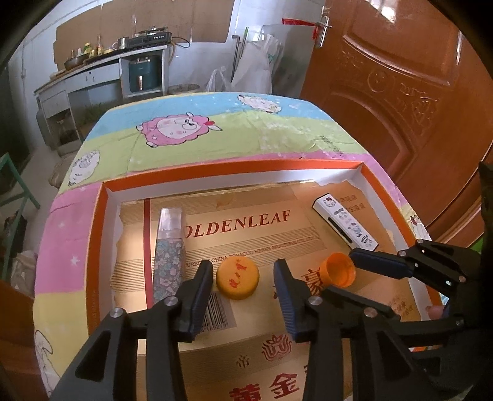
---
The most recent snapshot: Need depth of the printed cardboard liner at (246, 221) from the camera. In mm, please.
164
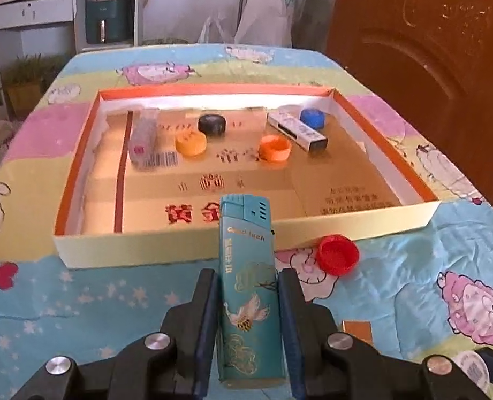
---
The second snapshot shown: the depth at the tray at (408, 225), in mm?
255
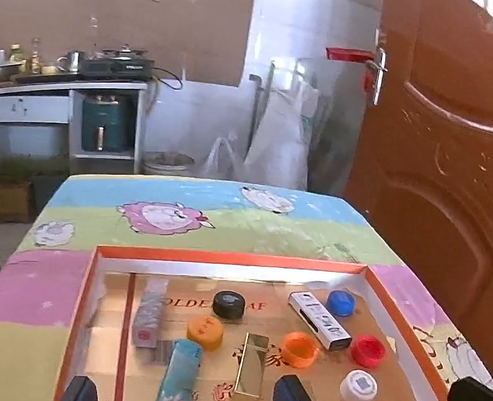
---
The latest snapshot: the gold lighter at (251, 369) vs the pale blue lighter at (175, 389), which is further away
gold lighter
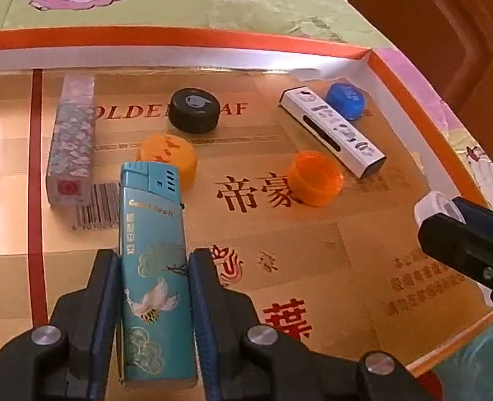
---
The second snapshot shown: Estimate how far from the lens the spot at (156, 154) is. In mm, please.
298
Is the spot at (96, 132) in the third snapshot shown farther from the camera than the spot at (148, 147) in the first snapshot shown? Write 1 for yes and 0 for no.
1
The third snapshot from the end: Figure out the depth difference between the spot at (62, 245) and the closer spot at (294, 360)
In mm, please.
103
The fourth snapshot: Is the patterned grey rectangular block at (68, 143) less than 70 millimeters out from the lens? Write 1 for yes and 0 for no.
0
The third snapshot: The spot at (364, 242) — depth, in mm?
542
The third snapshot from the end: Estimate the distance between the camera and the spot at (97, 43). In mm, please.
1486
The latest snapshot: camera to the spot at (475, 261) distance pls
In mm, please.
140
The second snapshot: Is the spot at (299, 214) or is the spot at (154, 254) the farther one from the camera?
spot at (299, 214)
